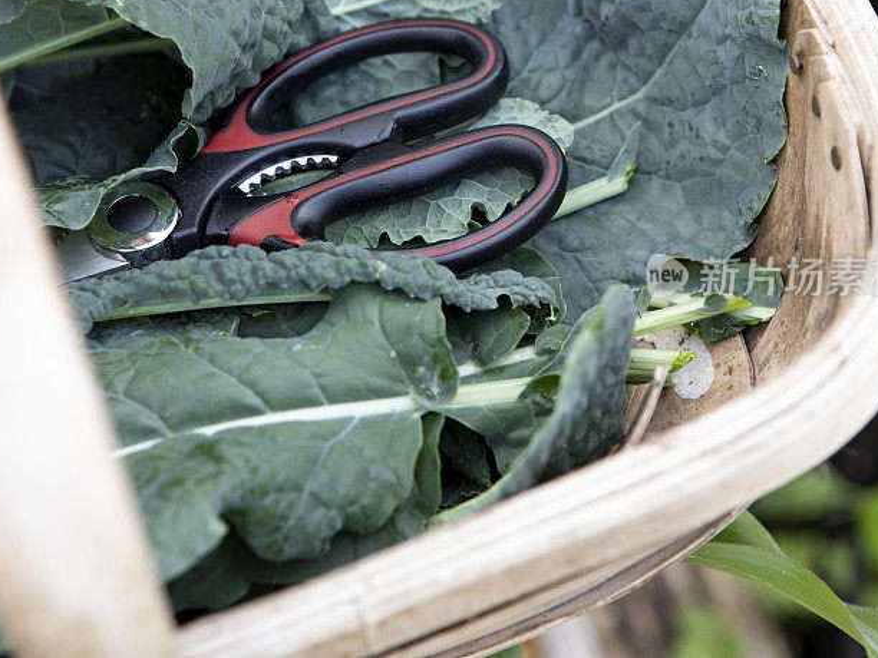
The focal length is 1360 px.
Input: For the scissor pivot screw, is its width over 3.3 centimetres? (Y/N)
Output: N
Input: Measure the red scissor handle seen at column 406, row 182 for me, longest side. A rough figure will do. Don't use digits.
Output: ten centimetres
